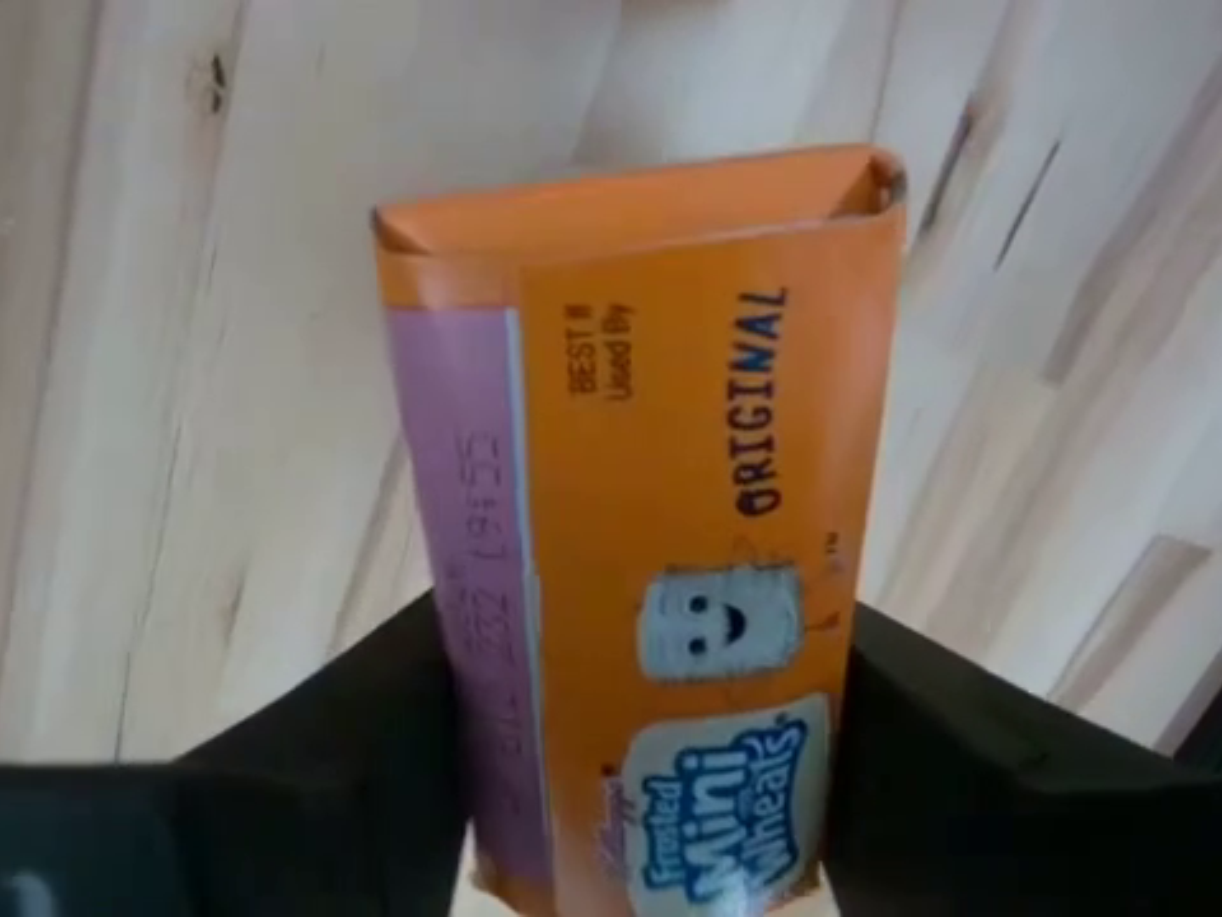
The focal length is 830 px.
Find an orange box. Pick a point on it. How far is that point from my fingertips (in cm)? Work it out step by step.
Where the fingertips would meet: pixel (629, 603), depth ≈ 10.9 cm
Orange box: pixel (645, 314), depth ≈ 5.5 cm
Ahead = object depth - fingertip depth = 5.5 - 10.9 = -5.4 cm
Right of the fingertips ≈ -0.4 cm
Down from the fingertips ≈ -2.8 cm
Total distance = sqrt(ahead^2 + right^2 + down^2) = sqrt((-5.4)^2 + (-0.4)^2 + (-2.8)^2) = 6.1 cm
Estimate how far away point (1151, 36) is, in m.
0.172
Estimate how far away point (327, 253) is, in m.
0.170
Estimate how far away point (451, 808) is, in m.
0.083
